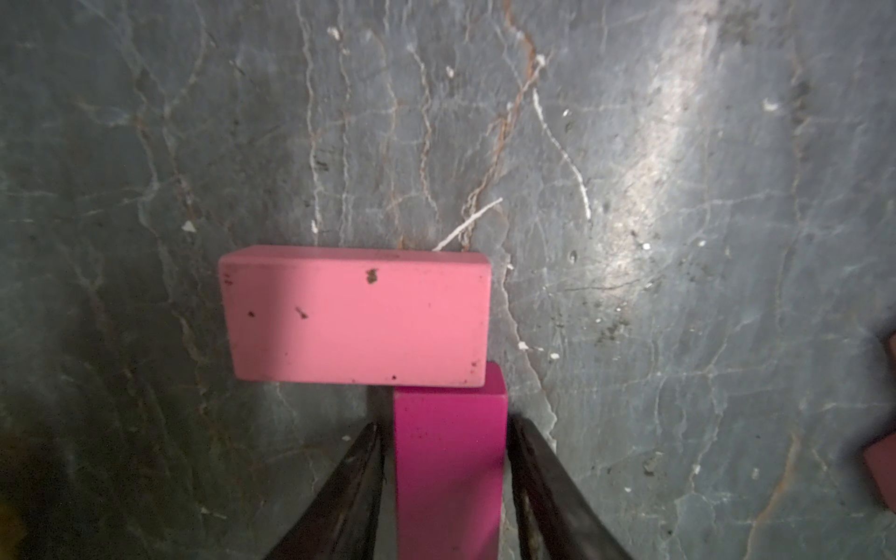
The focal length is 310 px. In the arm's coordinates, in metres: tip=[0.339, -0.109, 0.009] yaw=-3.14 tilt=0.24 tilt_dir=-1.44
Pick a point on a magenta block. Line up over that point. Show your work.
Magenta block: at (449, 460)
Where the gripper would land: (447, 445)
Offset right in the image: about 0.001 m
Offset up in the image: about 0.009 m, after correcting for the viewing angle (in raw pixels, the point is below the landing spot)
Image right, in the arm's axes = (cos(yaw), sin(yaw)) = (cos(-3.14), sin(-3.14)) = (-1.000, -0.002)
Image up, in the arm's axes = (-sin(yaw), cos(yaw)) = (0.002, -1.000)
Move = offset right * image right + offset up * image up = 0.001 * (-1.000, -0.002) + 0.009 * (0.002, -1.000) = (-0.001, -0.009) m
New position = tip + move = (0.339, -0.109) + (-0.001, -0.009) = (0.338, -0.118) m
Distance to move = sqrt((-0.001)^2 + (-0.009)^2) = 0.009 m
Lined up before moving (within 0.02 m)? 0.009 < 0.02, so yes
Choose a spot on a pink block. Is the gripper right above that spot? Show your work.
Pink block: at (358, 315)
Where the gripper would land: (447, 445)
Offset right in the image: about -0.020 m
Offset up in the image: about 0.045 m
Image right, in the arm's axes = (cos(yaw), sin(yaw)) = (cos(-3.14), sin(-3.14)) = (-1.000, -0.002)
Image up, in the arm's axes = (-sin(yaw), cos(yaw)) = (0.002, -1.000)
Move = offset right * image right + offset up * image up = -0.020 * (-1.000, -0.002) + 0.045 * (0.002, -1.000) = (0.020, -0.045) m
New position = tip + move = (0.339, -0.109) + (0.020, -0.045) = (0.359, -0.154) m
Distance to move = sqrt(0.020^2 + (-0.045)^2) = 0.049 m
Lined up (within 0.02 m)? 0.049 >= 0.02, so no
